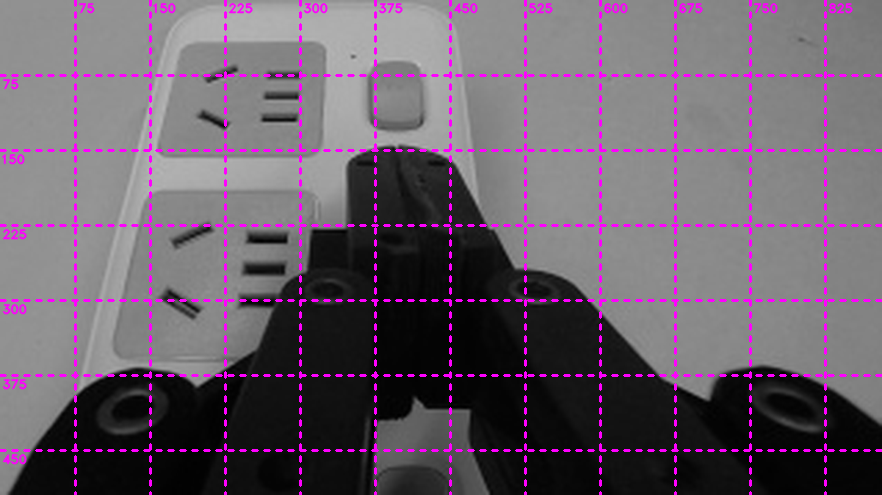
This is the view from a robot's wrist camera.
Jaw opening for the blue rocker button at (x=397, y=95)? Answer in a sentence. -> Side to side, the width of the blue rocker button at (x=397, y=95) is about 1.1 centimeters.
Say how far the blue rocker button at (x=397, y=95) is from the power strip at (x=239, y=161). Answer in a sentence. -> The real-world distance between the blue rocker button at (x=397, y=95) and the power strip at (x=239, y=161) is approximately 3.6 centimeters.
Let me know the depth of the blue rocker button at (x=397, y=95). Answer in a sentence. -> Looking through the camera, the blue rocker button at (x=397, y=95) is about 12.8 centimeters away.
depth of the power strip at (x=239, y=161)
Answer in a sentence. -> Along the camera's viewing axis, the power strip at (x=239, y=161) is 12.2 centimeters out.
